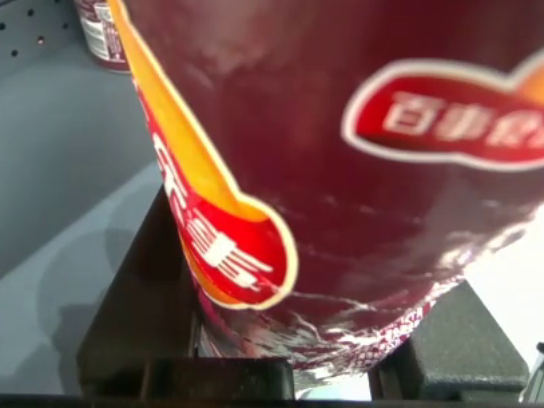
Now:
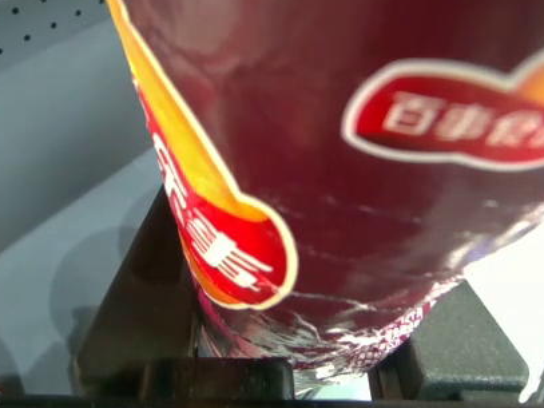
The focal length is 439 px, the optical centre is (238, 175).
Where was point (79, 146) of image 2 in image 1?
[44, 187]
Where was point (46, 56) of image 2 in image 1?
[7, 86]
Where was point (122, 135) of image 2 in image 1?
[90, 173]
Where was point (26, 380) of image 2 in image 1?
out of view
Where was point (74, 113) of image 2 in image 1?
[38, 149]
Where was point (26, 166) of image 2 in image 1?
out of view
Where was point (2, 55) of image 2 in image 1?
out of view
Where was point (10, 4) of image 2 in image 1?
out of view
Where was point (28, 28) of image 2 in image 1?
out of view
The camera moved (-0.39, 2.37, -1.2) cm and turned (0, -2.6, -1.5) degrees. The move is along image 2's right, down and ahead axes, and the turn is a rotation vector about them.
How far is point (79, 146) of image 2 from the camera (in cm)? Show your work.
Match in image 1: (44, 187)
Lens distortion: small
Without the rotation = (44, 187) rotated by (0, 2.6, 1.5) degrees = (67, 182)
Shift in y = 182 - 146 = 36 px
Pixels from centre = 182 - 175 = 7 px
Depth = (focal length · move down - pixels from centre · move ahead) / shift = (439 · 2.37 - 7 · (-1.2)) / 36 = (1040.43 - (-8.4)) / 36 = 1048.83 / 36 = 29.1 cm
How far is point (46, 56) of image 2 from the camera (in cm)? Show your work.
Match in image 1: (7, 86)
Lens distortion: small
Without the rotation = (7, 86) rotated by (0, 2.6, 1.5) degrees = (34, 82)
Shift in y = 82 - 56 = 26 px
Pixels from centre = 82 - 175 = -93 px
Depth = (focal length · move down - pixels from centre · move ahead) / shift = (439 · 2.37 - (-93) · (-1.2)) / 26 = (1040.43 - 111.6) / 26 = 928.83 / 26 = 35.7 cm
